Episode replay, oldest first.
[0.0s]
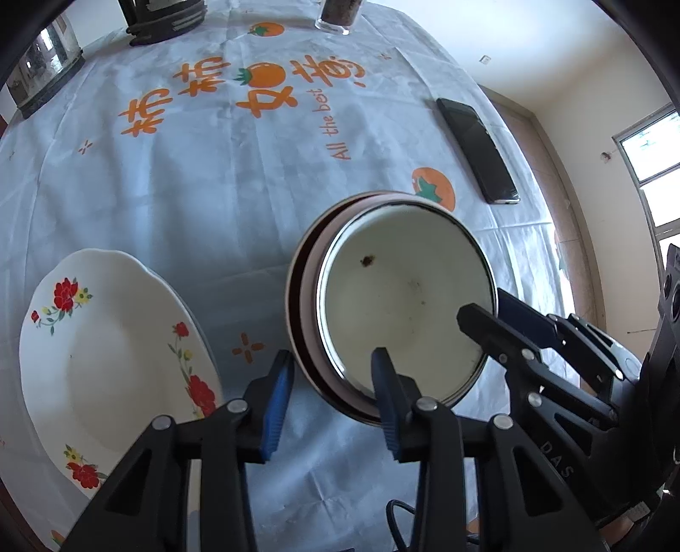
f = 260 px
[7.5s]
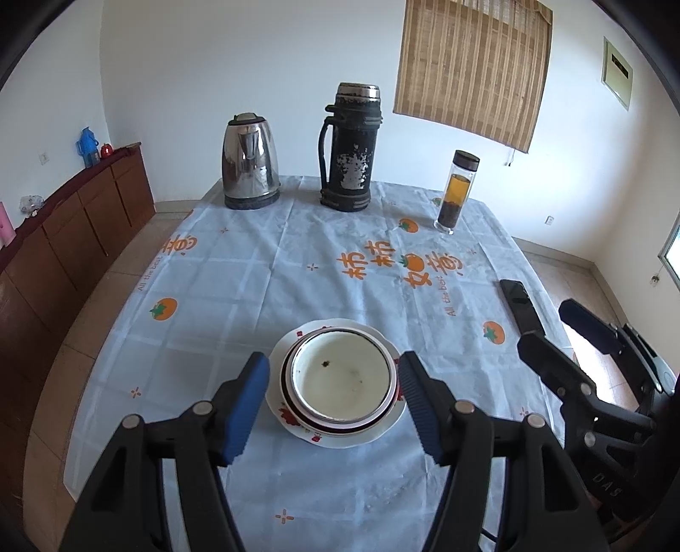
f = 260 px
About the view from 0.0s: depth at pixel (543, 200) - 28.6 cm.
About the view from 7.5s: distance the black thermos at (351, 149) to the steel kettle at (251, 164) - 24.8 cm.
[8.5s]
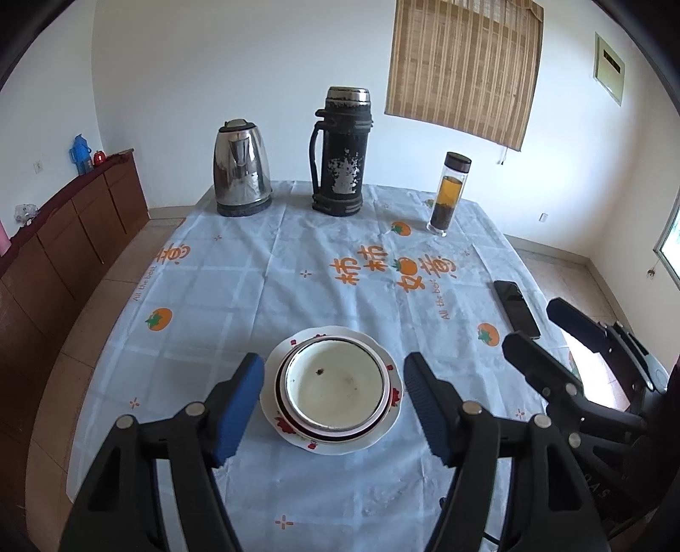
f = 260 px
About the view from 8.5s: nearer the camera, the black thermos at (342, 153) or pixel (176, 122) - The black thermos at (342, 153).
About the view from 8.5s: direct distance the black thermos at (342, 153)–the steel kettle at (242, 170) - 24.9 cm.
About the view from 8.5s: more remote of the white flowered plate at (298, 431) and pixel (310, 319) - Pixel (310, 319).
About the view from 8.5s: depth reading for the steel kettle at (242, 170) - 56.9 cm.
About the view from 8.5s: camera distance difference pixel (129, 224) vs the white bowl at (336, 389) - 148.8 cm.
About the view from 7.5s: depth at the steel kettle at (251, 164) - 56.9 cm.
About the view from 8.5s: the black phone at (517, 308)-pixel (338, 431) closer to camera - Pixel (338, 431).
